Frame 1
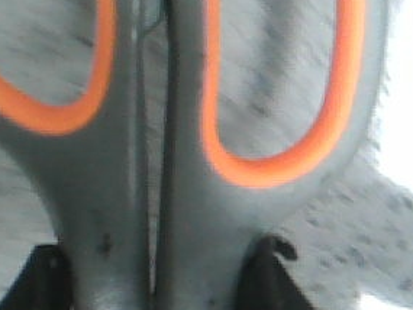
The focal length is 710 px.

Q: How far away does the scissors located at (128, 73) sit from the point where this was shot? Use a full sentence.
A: From the lens, the scissors located at (128, 73) are about 103 mm away.
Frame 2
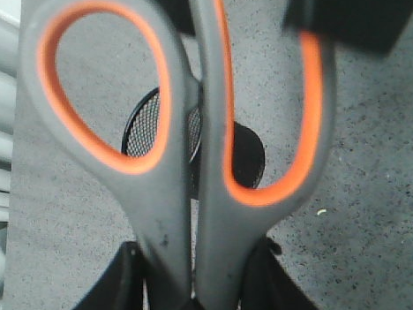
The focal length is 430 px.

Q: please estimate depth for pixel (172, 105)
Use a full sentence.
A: The distance between the lens and pixel (172, 105) is 99 mm.
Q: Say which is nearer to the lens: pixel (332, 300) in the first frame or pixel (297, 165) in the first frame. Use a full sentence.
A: Comparing pixel (332, 300) in the first frame and pixel (297, 165) in the first frame, the smaller distance from the camera belongs to pixel (297, 165) in the first frame.
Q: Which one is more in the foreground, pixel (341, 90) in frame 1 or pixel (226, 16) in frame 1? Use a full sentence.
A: Of pixel (341, 90) in frame 1 and pixel (226, 16) in frame 1, the lower depth value goes to pixel (341, 90) in frame 1.
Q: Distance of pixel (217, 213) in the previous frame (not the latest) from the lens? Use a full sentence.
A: The range from the camera to pixel (217, 213) in the previous frame (not the latest) is 106 mm.
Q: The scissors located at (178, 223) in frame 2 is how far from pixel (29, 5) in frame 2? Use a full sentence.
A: Between pixel (29, 5) in frame 2 and the scissors located at (178, 223) in frame 2, the distance is 815 mm.
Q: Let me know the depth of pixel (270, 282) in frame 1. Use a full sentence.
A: The photo places pixel (270, 282) in frame 1 at a depth of 103 mm.
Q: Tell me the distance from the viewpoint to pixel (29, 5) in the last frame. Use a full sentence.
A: Pixel (29, 5) in the last frame appears at a camera distance of 797 mm.
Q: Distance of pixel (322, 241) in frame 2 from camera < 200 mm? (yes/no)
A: No.
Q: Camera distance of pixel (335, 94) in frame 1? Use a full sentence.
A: Looking through the camera, pixel (335, 94) in frame 1 is about 111 mm away.
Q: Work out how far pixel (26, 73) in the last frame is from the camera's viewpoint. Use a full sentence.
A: Seen from the camera, pixel (26, 73) in the last frame lies at a depth of 98 mm.
